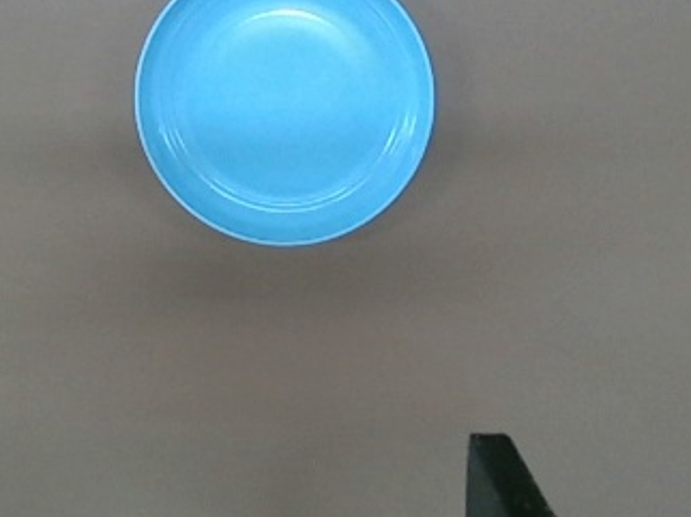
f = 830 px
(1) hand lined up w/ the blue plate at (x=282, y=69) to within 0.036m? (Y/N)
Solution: N
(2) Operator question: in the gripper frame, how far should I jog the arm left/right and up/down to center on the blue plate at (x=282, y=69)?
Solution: 1.3cm right, 7.3cm up
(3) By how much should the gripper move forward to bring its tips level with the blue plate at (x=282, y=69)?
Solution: 40.8cm
